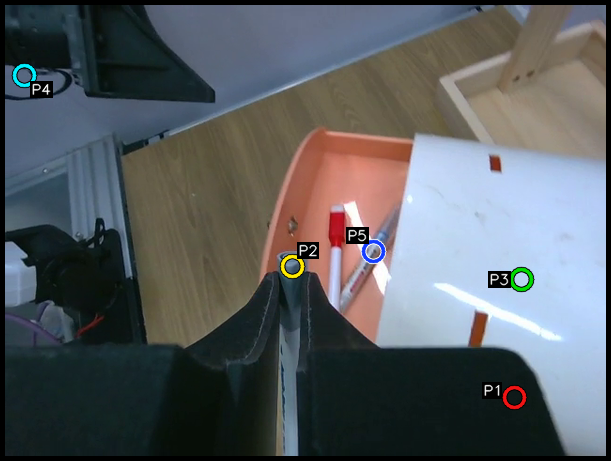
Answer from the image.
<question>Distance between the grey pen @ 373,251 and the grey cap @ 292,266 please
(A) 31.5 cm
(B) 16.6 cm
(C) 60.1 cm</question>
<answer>(B) 16.6 cm</answer>
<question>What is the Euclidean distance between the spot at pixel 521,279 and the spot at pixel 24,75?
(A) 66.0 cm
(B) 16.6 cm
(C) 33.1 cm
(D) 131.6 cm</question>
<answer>(A) 66.0 cm</answer>
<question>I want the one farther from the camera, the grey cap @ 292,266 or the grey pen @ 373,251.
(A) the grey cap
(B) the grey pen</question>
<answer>(B) the grey pen</answer>
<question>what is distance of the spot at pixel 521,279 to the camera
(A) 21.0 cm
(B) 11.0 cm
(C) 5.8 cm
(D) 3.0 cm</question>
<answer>(A) 21.0 cm</answer>
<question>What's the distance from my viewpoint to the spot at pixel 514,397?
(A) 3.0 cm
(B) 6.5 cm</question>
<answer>(A) 3.0 cm</answer>
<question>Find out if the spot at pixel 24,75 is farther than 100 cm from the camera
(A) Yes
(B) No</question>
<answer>(B) No</answer>
